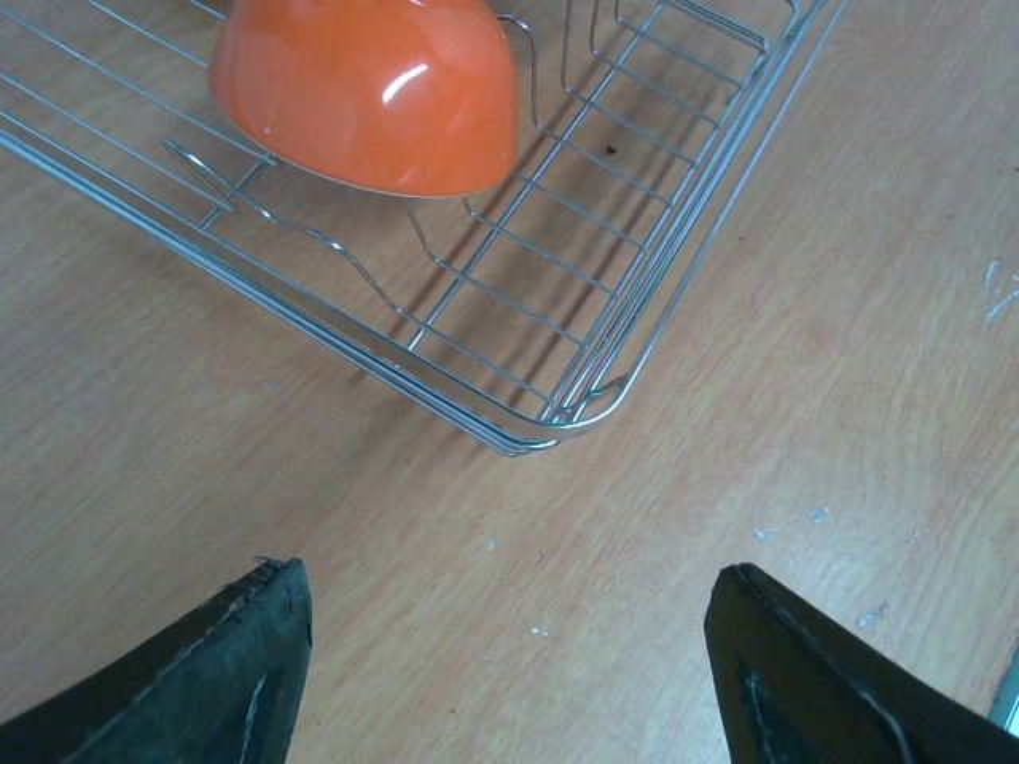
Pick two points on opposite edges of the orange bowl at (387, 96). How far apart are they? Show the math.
Actual size ≈ 10.4 cm
Opposite edges: (215, 98), (516, 98)
Apparent size = 516 − 215 = 301 px
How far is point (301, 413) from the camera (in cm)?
27.4
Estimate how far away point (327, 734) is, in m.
0.232
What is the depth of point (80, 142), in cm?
31.2
